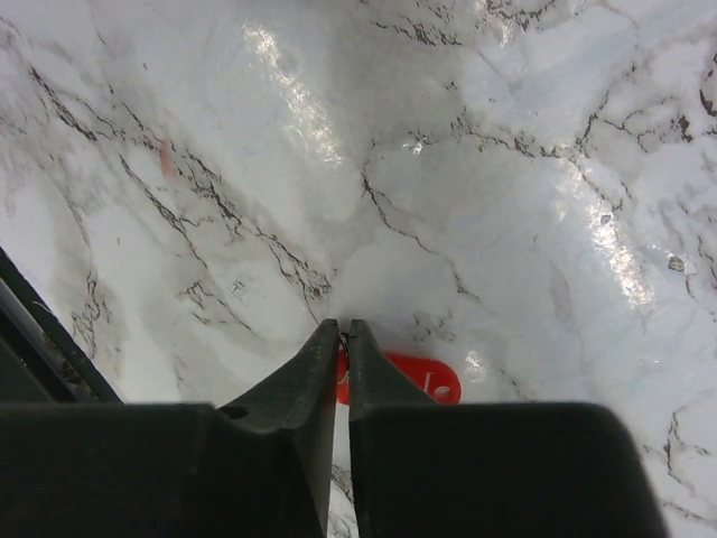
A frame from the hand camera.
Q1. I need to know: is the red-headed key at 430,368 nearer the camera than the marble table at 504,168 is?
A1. no

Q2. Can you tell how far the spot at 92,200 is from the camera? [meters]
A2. It's roughly 0.161 m from the lens.

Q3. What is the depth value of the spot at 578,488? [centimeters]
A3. Estimated at 3.0 cm.

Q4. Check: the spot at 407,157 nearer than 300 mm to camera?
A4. yes

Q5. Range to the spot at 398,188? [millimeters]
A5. Close to 134 mm.

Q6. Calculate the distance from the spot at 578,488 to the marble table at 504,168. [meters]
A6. Close to 0.108 m.

